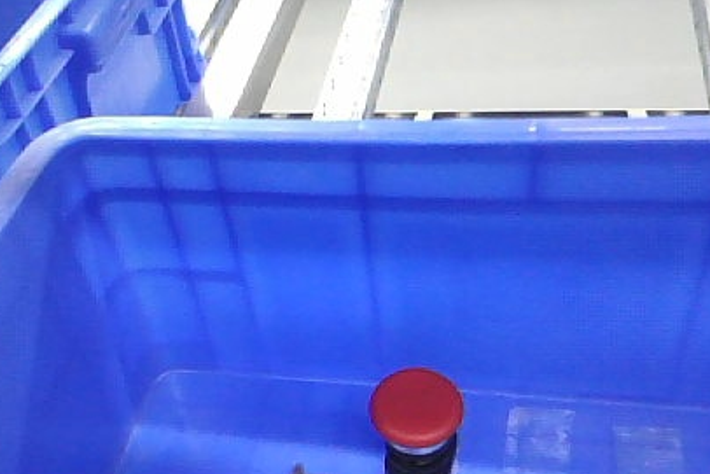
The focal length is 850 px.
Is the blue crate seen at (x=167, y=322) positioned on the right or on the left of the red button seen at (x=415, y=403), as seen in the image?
left

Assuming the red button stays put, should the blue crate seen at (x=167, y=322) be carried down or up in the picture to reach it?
down

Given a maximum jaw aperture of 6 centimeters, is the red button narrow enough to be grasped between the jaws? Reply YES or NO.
YES

